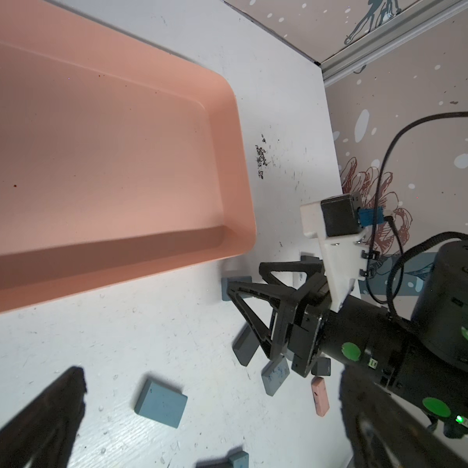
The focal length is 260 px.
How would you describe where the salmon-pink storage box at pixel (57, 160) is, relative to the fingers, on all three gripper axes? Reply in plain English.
To get to the salmon-pink storage box at pixel (57, 160): 4.7 inches to the left, 1.6 inches up and 5.7 inches forward.
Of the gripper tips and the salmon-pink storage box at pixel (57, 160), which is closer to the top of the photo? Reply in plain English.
The salmon-pink storage box at pixel (57, 160) is closer to the top edge than the gripper tips.
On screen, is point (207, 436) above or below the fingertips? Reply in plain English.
In the photo, point (207, 436) is below the fingertips.
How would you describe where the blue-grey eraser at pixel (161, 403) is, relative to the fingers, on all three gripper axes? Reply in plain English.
To get to the blue-grey eraser at pixel (161, 403): 1.7 inches to the left, 5.6 inches down and 3.1 inches forward.
